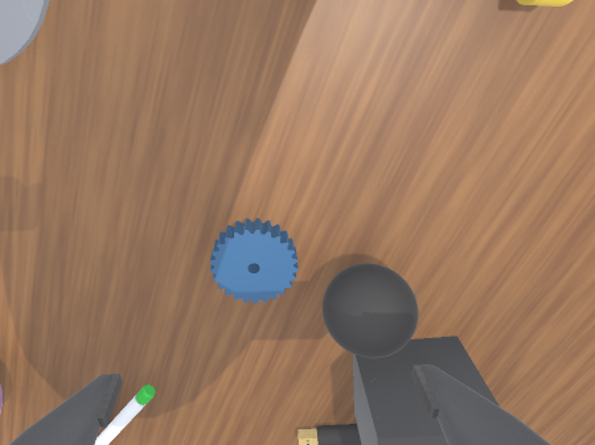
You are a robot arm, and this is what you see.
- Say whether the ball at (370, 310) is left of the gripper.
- no
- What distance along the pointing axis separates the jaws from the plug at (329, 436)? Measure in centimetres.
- approx. 6.2cm
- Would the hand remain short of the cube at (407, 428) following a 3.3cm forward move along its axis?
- no
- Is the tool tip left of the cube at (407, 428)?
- yes
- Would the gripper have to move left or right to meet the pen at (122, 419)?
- left
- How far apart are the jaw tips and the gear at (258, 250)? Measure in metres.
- approx. 0.064m
